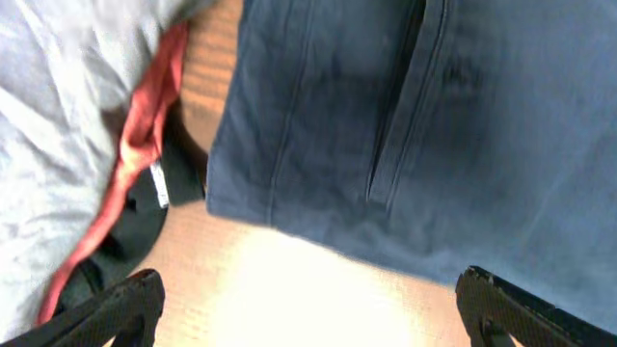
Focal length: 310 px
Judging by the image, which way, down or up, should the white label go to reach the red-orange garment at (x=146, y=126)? Up.
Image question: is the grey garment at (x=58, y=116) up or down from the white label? Up.
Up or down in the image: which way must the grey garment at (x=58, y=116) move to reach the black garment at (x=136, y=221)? Down.
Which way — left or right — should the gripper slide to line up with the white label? Left.
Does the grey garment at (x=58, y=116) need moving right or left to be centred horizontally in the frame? Right.
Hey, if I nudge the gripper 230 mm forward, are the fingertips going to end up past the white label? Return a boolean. True
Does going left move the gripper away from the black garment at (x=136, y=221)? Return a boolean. False
